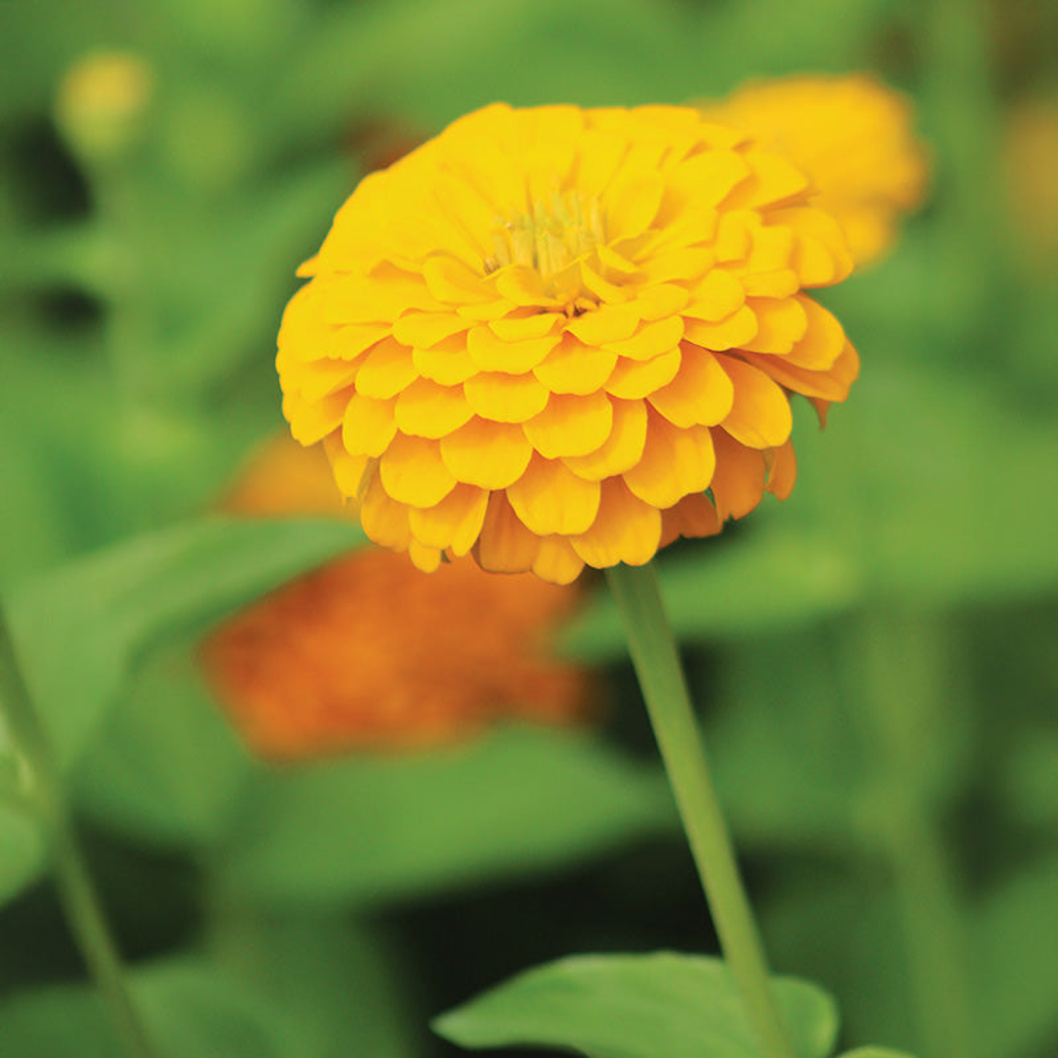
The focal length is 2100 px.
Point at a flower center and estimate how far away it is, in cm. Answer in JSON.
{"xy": [550, 240], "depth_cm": 24.3}
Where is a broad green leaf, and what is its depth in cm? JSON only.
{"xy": [437, 819], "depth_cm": 37.0}
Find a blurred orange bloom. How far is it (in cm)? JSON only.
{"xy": [381, 642], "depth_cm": 37.9}
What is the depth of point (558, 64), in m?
0.50
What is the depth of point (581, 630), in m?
0.39
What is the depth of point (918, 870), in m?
0.39
